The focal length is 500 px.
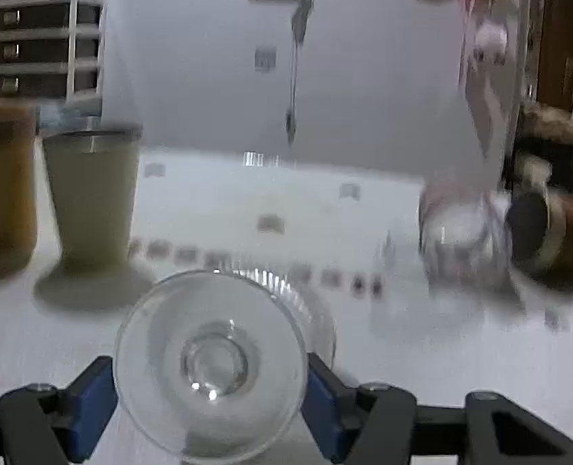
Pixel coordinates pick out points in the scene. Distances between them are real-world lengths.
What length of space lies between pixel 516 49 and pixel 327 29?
492mm

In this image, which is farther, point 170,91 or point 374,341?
point 170,91

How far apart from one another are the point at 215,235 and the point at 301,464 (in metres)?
0.276

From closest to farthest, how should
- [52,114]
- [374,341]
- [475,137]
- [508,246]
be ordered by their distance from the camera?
[374,341] → [508,246] → [52,114] → [475,137]

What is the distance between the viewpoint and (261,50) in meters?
1.244

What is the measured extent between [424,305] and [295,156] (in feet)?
3.258

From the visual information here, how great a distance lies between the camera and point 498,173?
4.140ft

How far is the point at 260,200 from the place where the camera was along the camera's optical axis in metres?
0.563

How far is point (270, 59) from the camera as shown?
125.0cm

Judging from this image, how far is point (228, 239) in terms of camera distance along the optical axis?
1.487 ft

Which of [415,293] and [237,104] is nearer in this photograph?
[415,293]

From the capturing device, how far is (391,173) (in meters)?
1.306

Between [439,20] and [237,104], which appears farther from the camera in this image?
[237,104]

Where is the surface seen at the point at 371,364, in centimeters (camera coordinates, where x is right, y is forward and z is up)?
(5.3, 29.7, -7.9)

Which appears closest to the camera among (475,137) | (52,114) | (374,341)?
(374,341)

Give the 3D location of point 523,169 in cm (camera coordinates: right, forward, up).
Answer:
(66.1, 128.4, 17.4)

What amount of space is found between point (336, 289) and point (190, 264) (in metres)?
0.117

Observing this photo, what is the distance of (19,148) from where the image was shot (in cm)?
35.6

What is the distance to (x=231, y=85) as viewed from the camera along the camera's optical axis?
4.222ft

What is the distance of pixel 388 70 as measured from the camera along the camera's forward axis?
1.214 meters

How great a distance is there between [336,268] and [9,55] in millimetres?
1117

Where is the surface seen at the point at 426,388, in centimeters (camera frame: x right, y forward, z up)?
(8.4, 27.8, -8.9)
